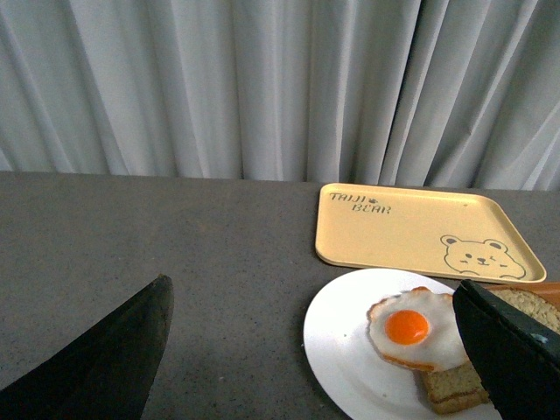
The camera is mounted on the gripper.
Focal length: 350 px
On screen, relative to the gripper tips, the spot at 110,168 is higher.
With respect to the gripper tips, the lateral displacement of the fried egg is 12.6 cm to the right.
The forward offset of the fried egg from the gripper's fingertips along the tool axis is 17.1 cm.
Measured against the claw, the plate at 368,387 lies right.
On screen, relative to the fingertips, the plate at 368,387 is lower.
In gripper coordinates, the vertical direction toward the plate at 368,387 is down.
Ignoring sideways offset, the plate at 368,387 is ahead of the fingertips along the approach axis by 12.7 cm.
